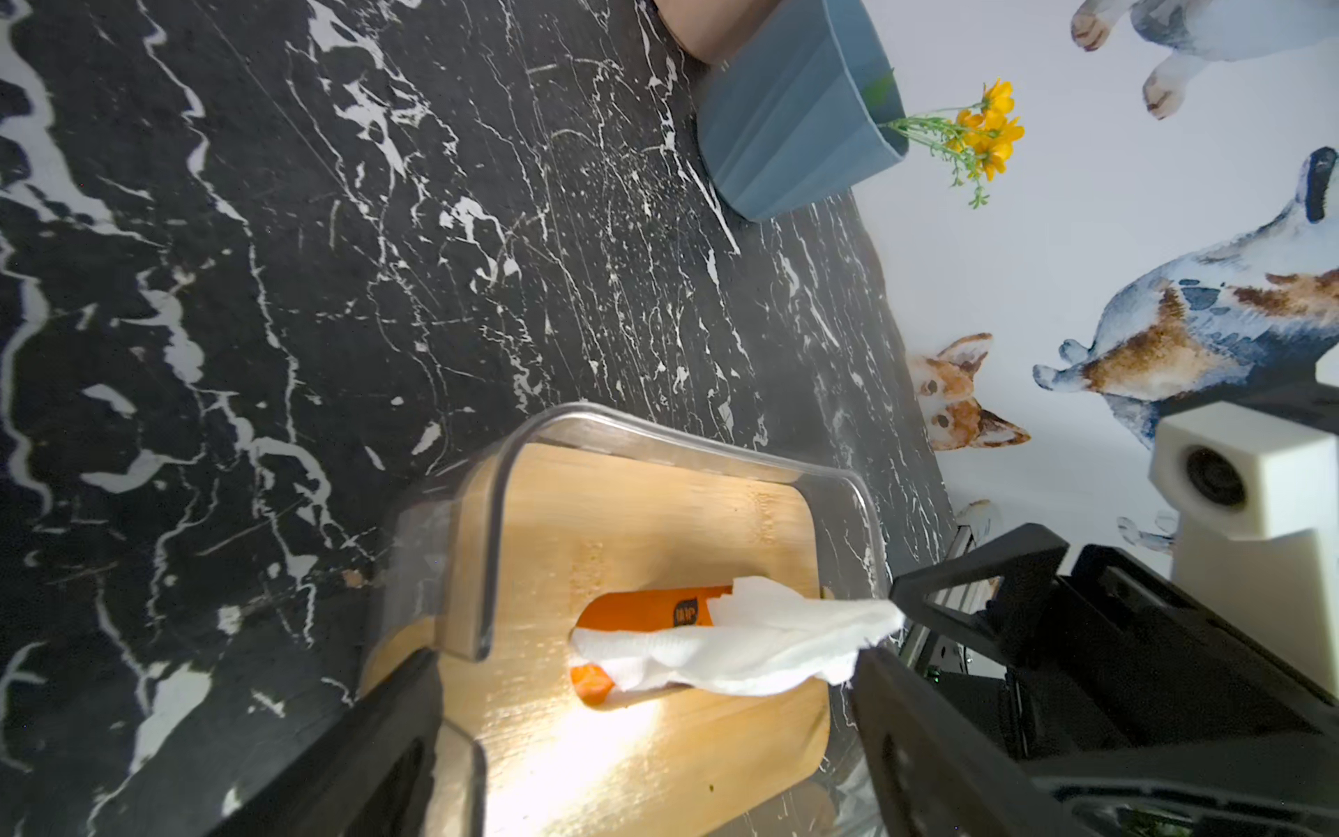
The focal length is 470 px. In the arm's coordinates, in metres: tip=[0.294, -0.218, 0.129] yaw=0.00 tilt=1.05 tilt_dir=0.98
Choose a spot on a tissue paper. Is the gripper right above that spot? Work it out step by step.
Tissue paper: at (778, 637)
Spot straight below the gripper: (545, 653)
Gap right in the picture ~ 0.060 m
Gap up in the picture ~ 0.001 m
Picture right, in the arm's axes = (cos(yaw), sin(yaw)) = (cos(0.00), sin(0.00)) = (1.000, 0.000)
Picture up, in the arm's axes = (-sin(yaw), cos(yaw)) = (0.000, 1.000)
Move = gap right * picture right + gap up * picture up = 0.060 * (1.000, 0.000) + 0.001 * (0.000, 1.000) = (0.060, 0.001) m
New position = tip + move = (0.294, -0.218) + (0.060, 0.001) = (0.354, -0.217) m
Length of the move = sqrt(0.060**2 + 0.001**2) = 0.060 m
Lined up (within 0.02 m)? 0.060 >= 0.02, so no
